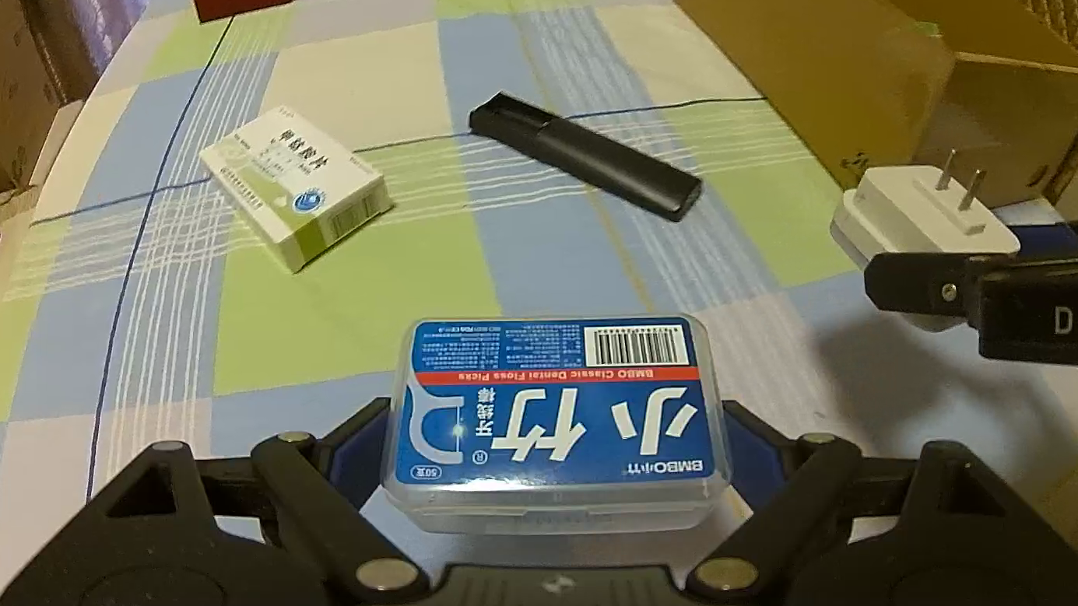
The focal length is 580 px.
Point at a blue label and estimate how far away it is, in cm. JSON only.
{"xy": [577, 401], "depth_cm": 13.4}
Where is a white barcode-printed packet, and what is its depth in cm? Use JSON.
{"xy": [300, 190], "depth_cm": 29.5}
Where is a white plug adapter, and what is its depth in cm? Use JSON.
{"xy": [897, 207], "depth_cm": 17.1}
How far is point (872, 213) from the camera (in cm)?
18.3
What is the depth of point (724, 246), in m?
0.31
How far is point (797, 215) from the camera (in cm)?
33.3
